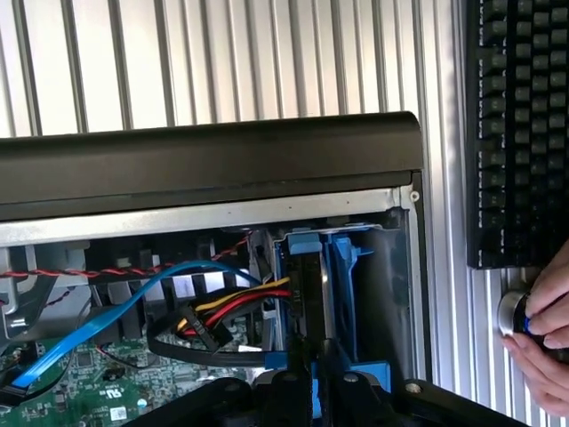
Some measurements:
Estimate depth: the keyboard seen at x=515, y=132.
About 31.7 centimetres.
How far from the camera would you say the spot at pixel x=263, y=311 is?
The camera is 23.2 centimetres from the spot at pixel x=263, y=311.
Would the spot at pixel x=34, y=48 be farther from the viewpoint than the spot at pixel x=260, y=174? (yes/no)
Yes.
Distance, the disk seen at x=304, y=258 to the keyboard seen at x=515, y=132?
Around 26.2 centimetres, point to point.
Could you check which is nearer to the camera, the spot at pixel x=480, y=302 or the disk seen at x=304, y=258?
Going with the disk seen at x=304, y=258.
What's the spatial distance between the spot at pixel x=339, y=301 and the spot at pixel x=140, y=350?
I'd say 19.6 centimetres.
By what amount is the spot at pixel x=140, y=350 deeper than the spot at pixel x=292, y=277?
My estimate is 13.4 centimetres.
